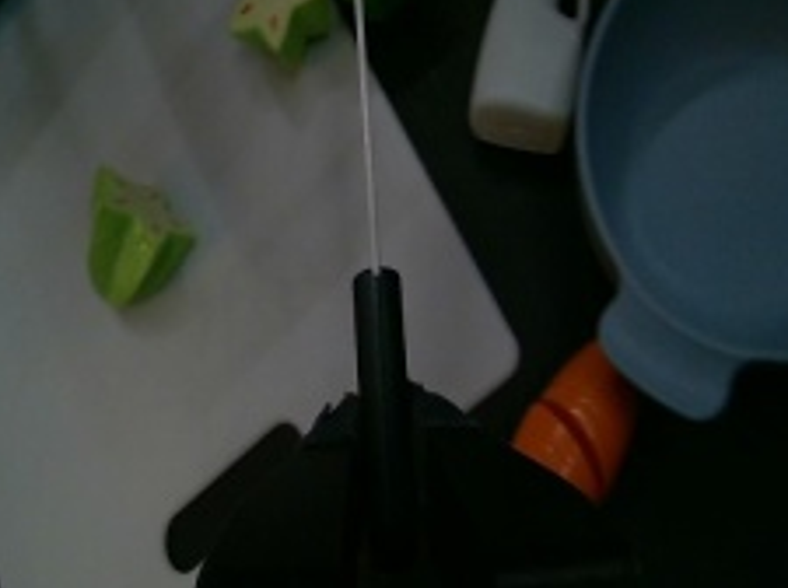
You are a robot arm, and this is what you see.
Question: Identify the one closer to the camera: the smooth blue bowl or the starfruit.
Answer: The smooth blue bowl.

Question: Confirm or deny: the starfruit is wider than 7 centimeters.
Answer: No.

